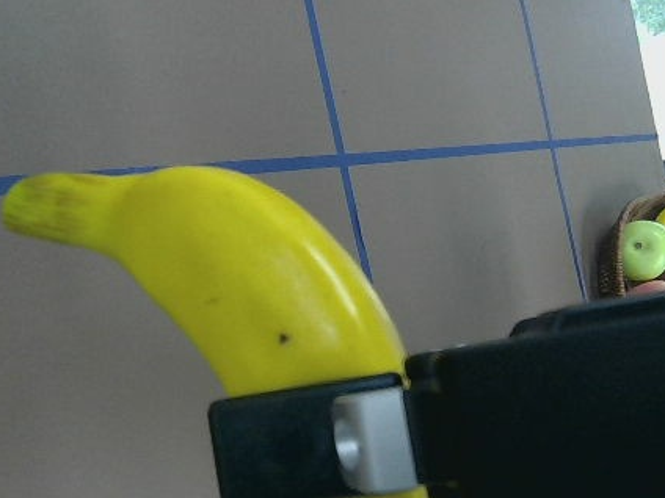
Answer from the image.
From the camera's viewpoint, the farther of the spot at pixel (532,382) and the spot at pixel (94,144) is the spot at pixel (94,144).
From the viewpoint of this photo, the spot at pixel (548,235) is 86.5cm away.
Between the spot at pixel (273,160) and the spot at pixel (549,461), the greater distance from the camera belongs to the spot at pixel (273,160).
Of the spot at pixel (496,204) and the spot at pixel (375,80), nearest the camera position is the spot at pixel (375,80).
